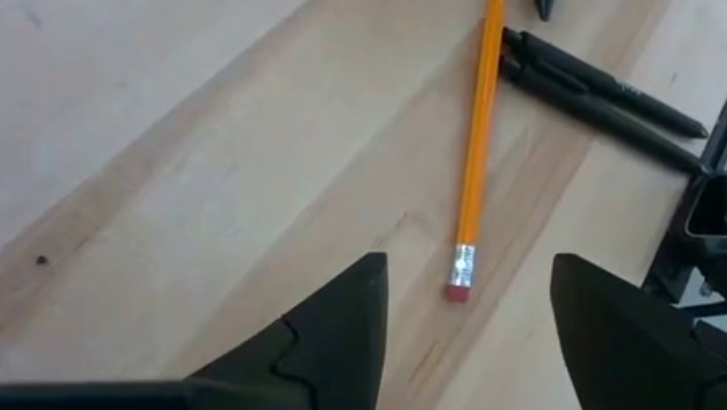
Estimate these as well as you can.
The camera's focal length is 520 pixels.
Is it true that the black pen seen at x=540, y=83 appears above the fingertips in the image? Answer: yes
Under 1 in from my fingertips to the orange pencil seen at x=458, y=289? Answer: no
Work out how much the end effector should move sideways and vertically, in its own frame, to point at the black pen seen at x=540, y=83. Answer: right 1.5 in, up 0.8 in
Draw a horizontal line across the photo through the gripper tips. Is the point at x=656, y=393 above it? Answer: no
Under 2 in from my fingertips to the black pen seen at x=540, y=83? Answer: no
